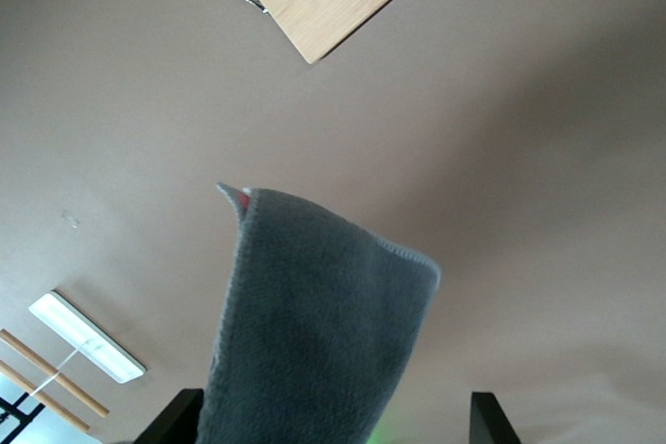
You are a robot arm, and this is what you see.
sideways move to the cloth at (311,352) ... Left 1.2 centimetres.
